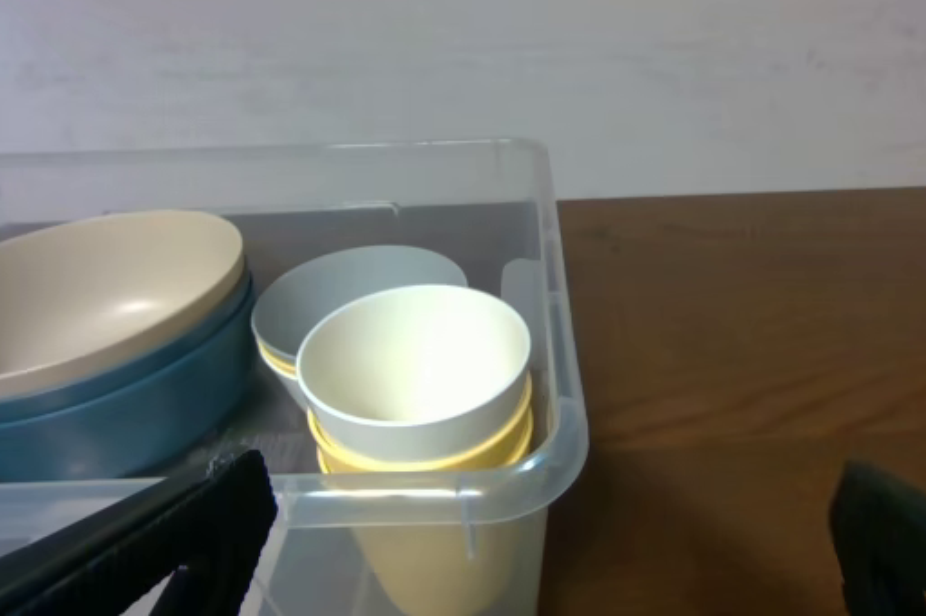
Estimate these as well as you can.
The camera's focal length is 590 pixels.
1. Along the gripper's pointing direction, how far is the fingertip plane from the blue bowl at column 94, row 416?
14.2 cm
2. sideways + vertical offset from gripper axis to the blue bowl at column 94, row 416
20.4 cm to the left / 9.1 cm down
